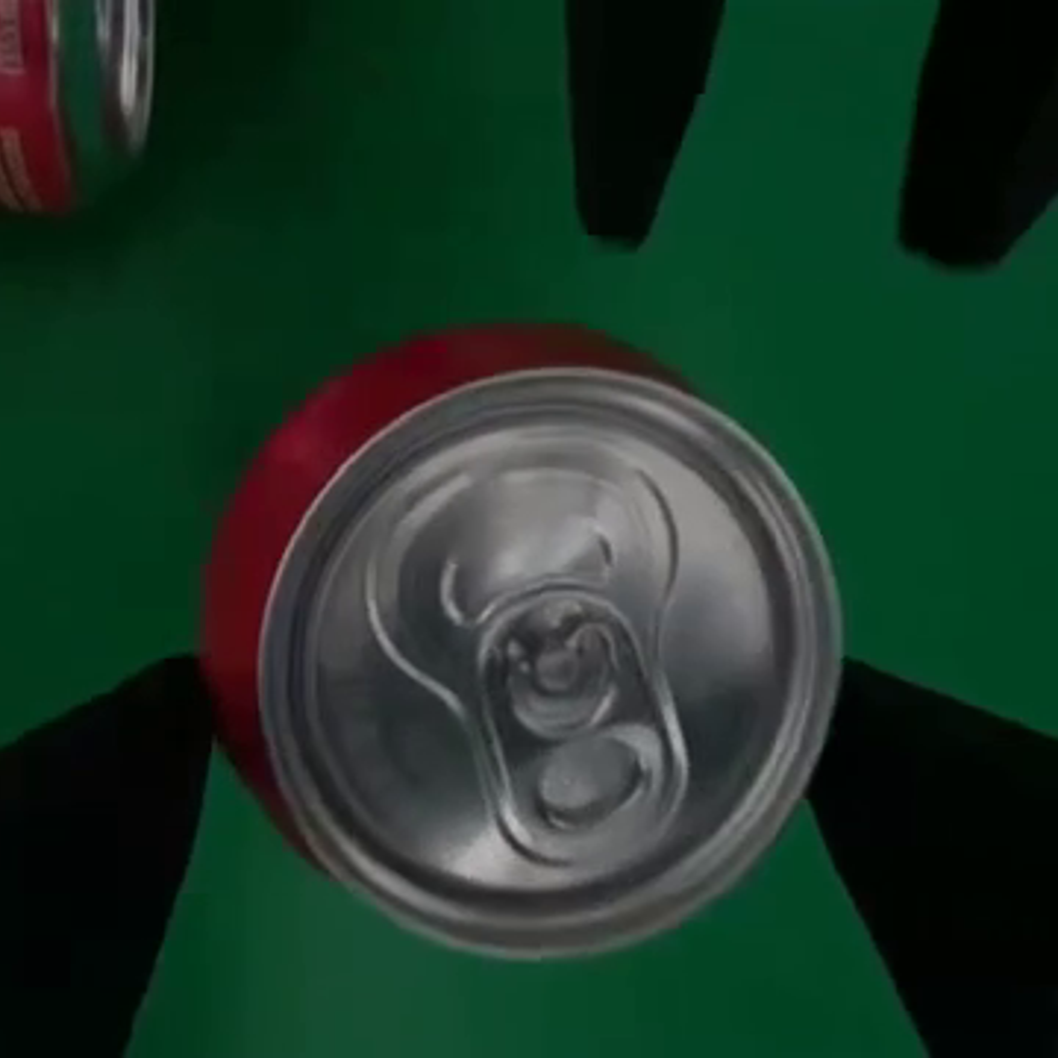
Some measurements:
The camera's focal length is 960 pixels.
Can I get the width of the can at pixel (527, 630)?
I'd put it at 6.1 centimetres.
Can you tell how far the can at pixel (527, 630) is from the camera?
Approximately 8.7 centimetres.
